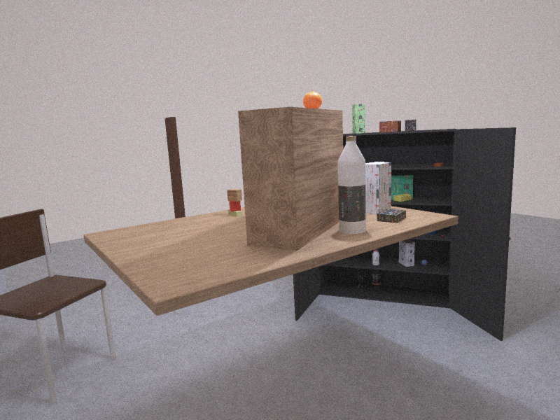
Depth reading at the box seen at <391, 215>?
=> I'd say 141 cm.
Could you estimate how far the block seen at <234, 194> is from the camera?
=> It's roughly 164 cm from the lens.
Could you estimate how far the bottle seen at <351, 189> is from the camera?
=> The depth is 126 cm.
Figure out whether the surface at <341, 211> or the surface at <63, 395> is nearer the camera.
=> The surface at <341, 211> is closer.
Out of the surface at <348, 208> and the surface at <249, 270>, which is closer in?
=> The nearer one is the surface at <249, 270>.
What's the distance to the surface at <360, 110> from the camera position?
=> Looks like 270 cm.
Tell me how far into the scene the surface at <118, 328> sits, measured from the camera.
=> About 260 cm.
